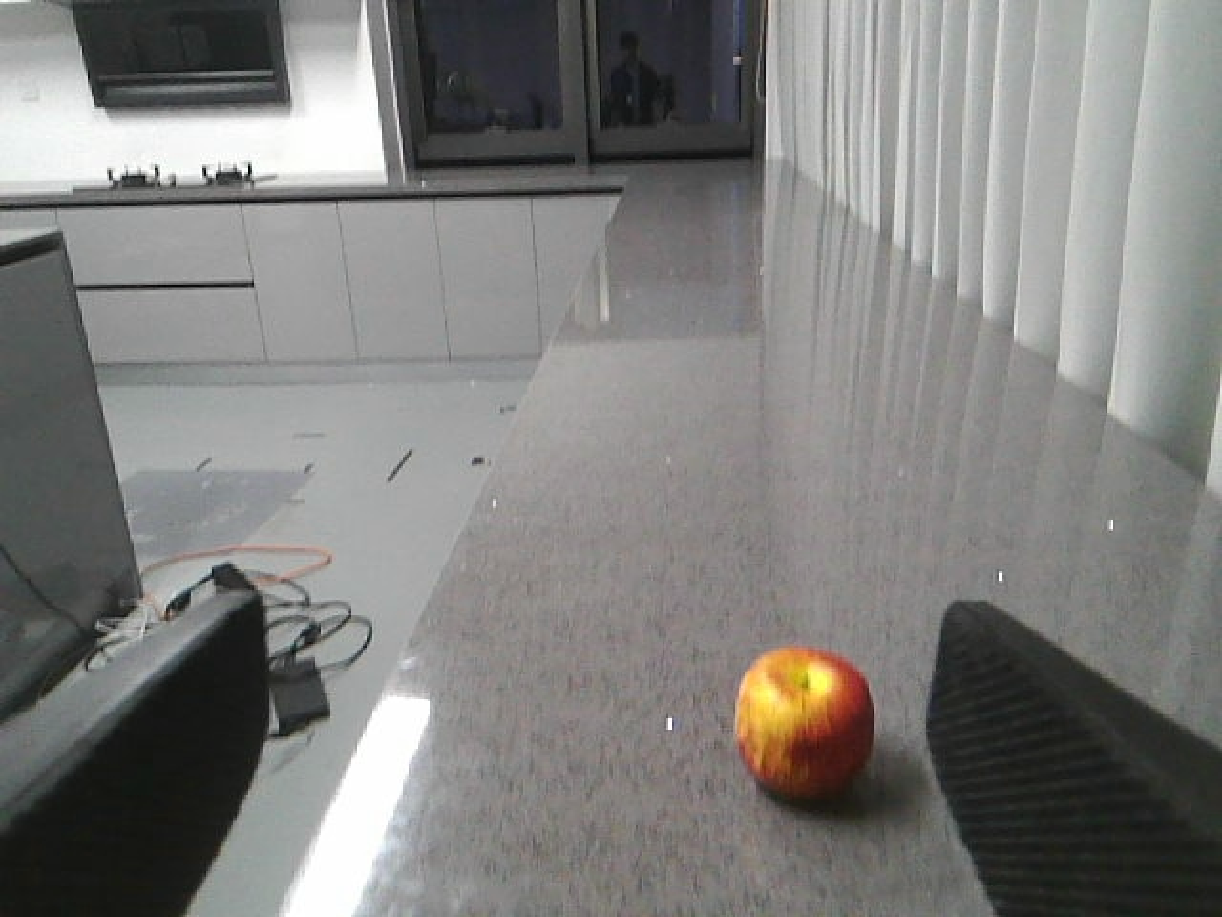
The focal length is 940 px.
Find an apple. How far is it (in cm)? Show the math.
Location: (804, 715)
Opposite edges: (804, 648), (804, 799)
Span in the image = 799 - 648 = 151 px
Actual span ≈ 7.6 cm
Distance = focal length · actual span / span in the image = 940 · 7.6 / 151 = 47.3 cm
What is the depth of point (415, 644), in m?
0.650
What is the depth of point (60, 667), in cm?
213.7
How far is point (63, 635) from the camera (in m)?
2.166
